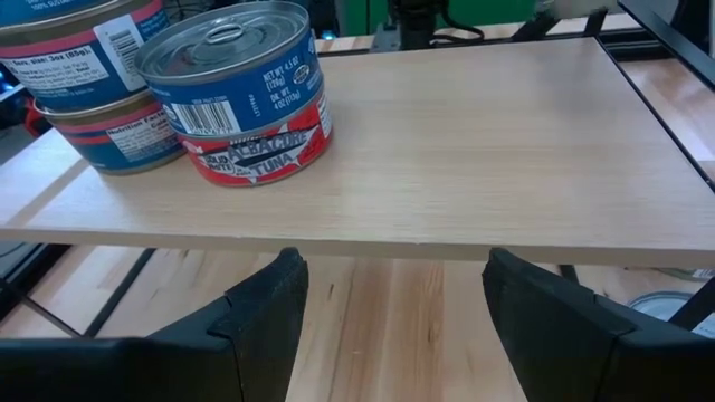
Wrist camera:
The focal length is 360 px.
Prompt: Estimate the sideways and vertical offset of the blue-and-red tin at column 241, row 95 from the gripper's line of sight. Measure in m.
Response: left by 0.061 meters; up by 0.046 meters

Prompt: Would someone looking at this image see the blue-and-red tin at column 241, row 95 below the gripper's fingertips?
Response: no

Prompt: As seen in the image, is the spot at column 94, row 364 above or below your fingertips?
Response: below

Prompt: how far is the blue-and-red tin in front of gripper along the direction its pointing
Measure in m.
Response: 0.063 meters

